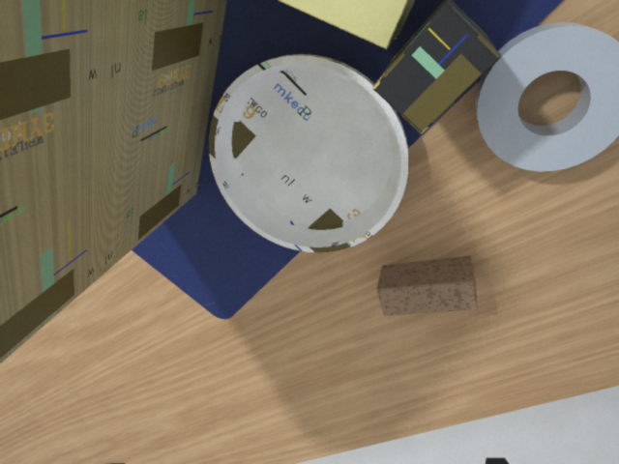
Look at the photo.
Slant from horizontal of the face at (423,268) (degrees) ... 90 degrees
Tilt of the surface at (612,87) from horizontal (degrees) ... 0 degrees
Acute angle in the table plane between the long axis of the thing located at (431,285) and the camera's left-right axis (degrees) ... 17 degrees
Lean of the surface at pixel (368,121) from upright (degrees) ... 90 degrees
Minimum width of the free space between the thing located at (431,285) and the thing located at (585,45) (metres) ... 0.071 m
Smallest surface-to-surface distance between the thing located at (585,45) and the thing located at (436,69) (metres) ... 0.011 m
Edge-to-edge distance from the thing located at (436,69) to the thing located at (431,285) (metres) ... 0.109 m
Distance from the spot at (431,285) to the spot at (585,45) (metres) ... 0.148 m
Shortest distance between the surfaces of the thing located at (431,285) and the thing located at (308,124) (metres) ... 0.031 m
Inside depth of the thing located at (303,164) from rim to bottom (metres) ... 0.019 m
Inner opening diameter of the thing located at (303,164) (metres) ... 0.116 m
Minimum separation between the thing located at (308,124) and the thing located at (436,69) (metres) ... 0.013 m
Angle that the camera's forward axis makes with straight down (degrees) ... 33 degrees
